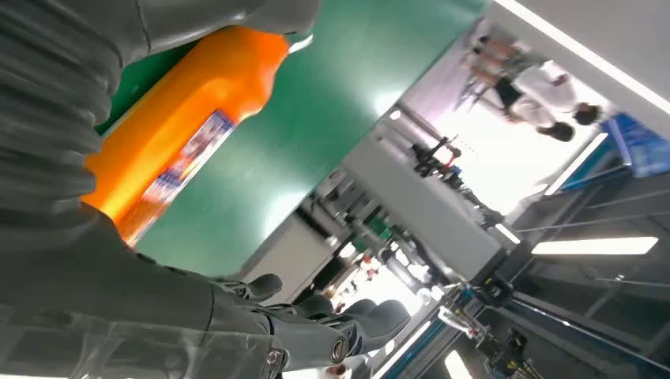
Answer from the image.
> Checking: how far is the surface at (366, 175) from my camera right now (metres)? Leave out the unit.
1.45
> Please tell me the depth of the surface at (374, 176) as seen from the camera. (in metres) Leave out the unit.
1.45
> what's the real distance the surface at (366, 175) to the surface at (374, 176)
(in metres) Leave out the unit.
0.03
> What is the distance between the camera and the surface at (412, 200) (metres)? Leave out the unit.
1.44
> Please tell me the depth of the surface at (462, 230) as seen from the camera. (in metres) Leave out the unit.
1.42
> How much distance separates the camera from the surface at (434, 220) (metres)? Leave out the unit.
1.43
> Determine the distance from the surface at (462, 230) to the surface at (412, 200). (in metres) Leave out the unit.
0.24
